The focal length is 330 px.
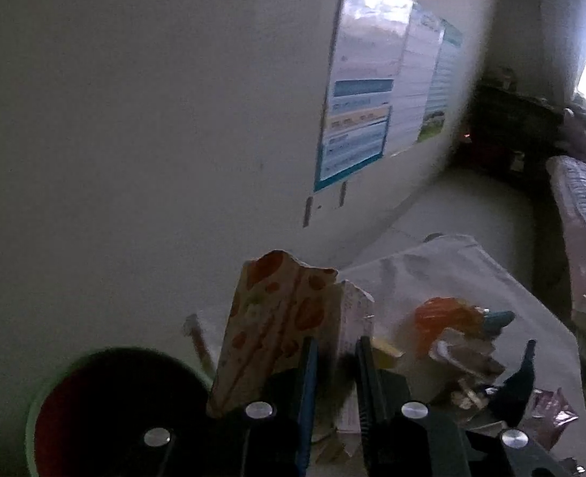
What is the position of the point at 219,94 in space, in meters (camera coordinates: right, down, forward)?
(-0.120, -0.226, 0.476)

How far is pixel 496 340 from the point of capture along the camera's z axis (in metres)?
0.395

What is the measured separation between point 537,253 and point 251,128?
1501 mm

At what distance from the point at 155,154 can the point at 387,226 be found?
118.2 centimetres

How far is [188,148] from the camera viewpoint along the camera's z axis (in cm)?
48.0

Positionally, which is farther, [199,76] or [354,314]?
[199,76]

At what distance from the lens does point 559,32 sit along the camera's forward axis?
1506mm

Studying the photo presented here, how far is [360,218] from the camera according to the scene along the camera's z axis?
1.164 m

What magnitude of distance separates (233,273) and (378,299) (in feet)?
1.151

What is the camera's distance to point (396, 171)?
4.154 ft

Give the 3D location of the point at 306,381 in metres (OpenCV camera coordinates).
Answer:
(0.003, 0.041, 0.089)

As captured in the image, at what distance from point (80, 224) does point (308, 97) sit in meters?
0.500

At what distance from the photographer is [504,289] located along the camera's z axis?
1.606 feet

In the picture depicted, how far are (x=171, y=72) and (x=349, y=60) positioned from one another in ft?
1.535

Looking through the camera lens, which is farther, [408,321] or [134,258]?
[134,258]

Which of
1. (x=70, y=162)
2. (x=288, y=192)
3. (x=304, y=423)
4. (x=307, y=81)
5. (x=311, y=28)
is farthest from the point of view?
(x=288, y=192)

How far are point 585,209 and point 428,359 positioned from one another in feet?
3.401

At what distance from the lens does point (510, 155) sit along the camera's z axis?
2.108 m

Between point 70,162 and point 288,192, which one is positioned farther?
point 288,192

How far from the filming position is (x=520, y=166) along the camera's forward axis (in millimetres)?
2068

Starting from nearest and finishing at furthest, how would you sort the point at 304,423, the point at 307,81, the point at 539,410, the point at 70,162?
the point at 304,423 → the point at 539,410 → the point at 70,162 → the point at 307,81

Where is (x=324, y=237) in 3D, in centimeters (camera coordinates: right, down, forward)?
(9.3, -0.4, 98.8)

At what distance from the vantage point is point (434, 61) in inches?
43.91
